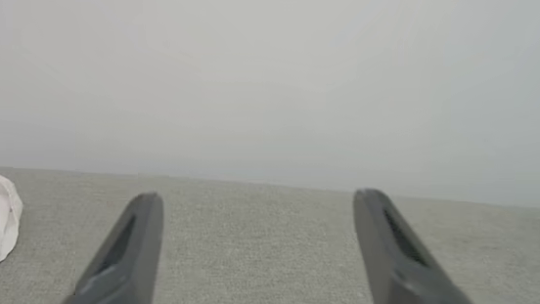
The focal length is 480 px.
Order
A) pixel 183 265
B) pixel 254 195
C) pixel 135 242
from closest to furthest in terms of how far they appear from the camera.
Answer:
pixel 135 242 < pixel 183 265 < pixel 254 195

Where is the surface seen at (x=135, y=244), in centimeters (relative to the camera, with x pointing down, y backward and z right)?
(1.7, -8.7, -2.4)

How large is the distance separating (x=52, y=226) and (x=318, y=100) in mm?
365

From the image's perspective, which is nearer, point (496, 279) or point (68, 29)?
point (496, 279)

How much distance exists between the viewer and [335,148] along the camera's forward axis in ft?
2.156

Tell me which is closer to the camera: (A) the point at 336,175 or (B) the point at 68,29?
(B) the point at 68,29

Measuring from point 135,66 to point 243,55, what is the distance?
13.0 cm

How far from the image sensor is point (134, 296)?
8.0 centimetres

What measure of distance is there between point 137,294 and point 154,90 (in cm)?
52.6

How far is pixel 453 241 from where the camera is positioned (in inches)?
16.45

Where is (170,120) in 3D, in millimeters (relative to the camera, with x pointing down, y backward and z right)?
(-39, -603, -126)

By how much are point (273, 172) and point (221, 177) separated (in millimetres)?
71

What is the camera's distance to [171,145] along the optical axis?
61.7 cm

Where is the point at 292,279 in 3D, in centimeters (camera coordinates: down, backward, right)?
(9.0, -34.1, 1.5)

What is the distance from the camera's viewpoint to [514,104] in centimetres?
67.4

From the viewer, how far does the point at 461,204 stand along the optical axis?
0.491 m

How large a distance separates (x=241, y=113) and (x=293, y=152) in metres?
0.092

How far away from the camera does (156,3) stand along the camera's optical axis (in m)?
0.542

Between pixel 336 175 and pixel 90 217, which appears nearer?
pixel 90 217

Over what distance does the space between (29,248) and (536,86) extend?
0.655m

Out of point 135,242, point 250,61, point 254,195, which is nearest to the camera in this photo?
point 135,242

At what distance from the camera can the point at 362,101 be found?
2.082 ft

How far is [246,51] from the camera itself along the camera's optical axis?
58.1 centimetres
